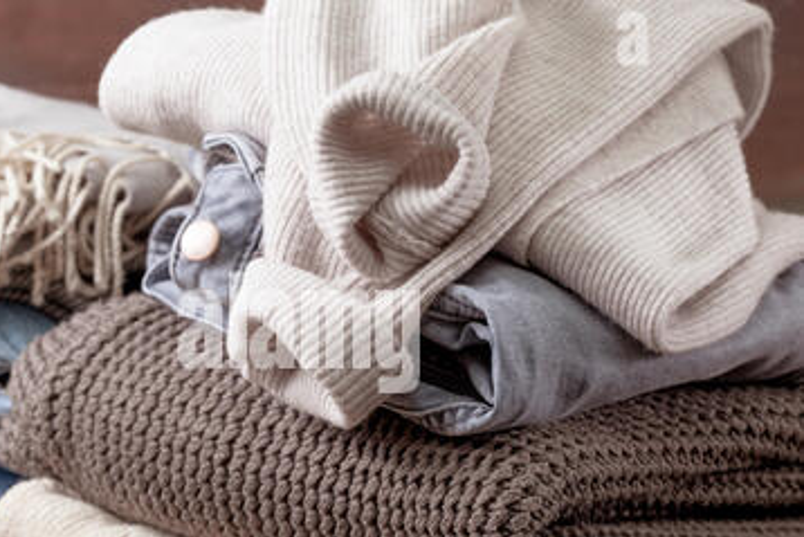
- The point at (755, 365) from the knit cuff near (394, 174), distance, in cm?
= 20.3
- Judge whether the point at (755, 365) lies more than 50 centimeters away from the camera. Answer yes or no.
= yes
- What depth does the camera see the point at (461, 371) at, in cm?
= 109.5
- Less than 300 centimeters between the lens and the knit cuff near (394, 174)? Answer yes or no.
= yes
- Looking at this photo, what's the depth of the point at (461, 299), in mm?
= 1076
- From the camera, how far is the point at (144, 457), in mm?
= 1156
